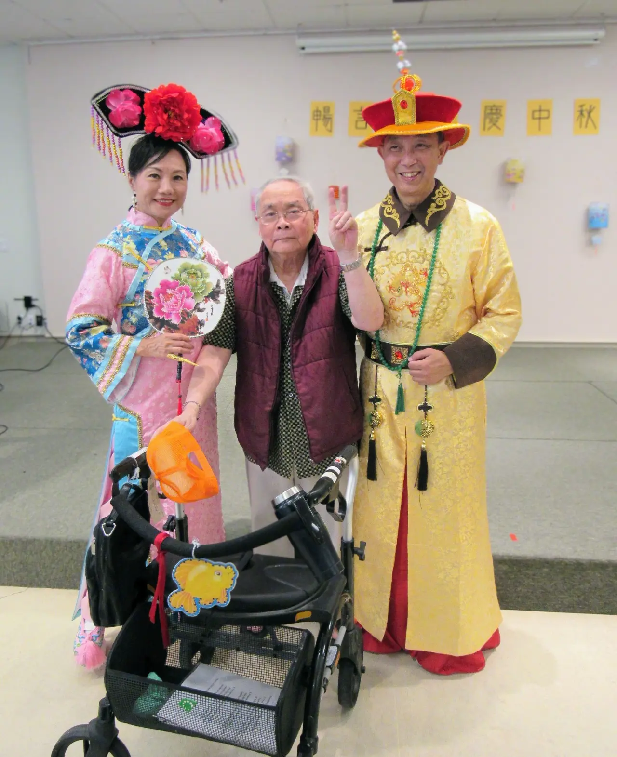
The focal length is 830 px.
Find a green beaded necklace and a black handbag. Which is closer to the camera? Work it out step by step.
Green beaded necklace: pixel (420, 315), depth ~ 231.0 cm
Black handbag: pixel (117, 565), depth ~ 196.0 cm
Depths: 196.0 < 231.0
Answer: black handbag
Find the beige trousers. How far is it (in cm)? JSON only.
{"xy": [266, 509], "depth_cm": 248.5}
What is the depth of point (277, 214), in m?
2.233
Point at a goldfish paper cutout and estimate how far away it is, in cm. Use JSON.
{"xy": [201, 585], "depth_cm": 185.3}
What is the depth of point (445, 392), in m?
2.358
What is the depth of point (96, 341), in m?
2.313
